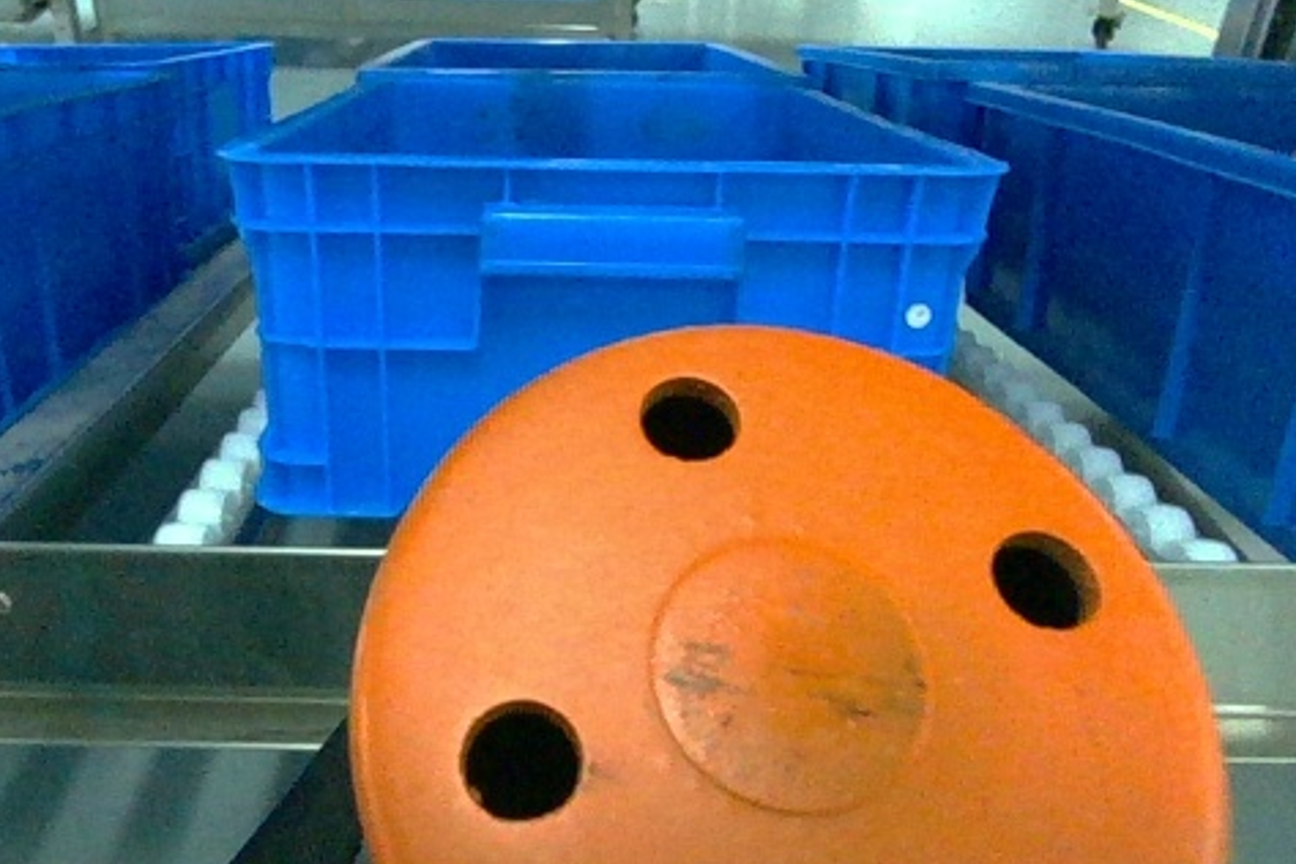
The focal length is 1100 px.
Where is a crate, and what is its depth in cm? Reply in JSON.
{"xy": [605, 263], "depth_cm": 43.1}
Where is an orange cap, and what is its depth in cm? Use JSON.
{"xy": [791, 714], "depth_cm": 7.4}
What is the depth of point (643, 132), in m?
0.835
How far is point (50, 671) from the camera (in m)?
0.459
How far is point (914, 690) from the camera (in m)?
0.075
